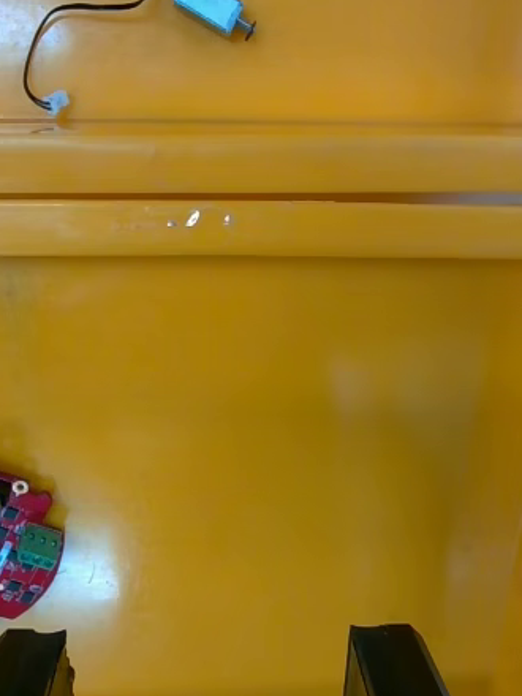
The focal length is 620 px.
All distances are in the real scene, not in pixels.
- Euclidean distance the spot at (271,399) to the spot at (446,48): 14.5 centimetres
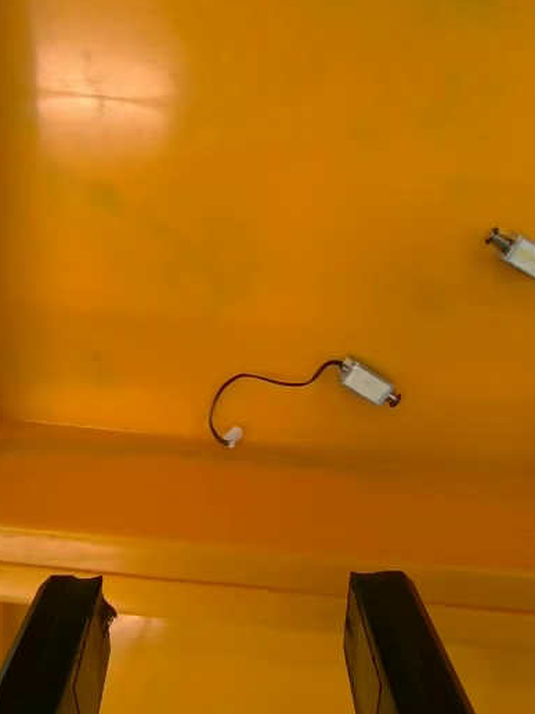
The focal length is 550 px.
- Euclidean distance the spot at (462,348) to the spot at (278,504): 9.9 centimetres
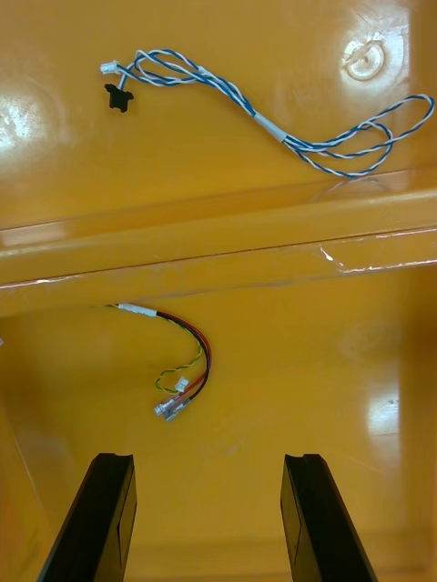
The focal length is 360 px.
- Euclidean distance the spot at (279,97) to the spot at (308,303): 11.6 centimetres
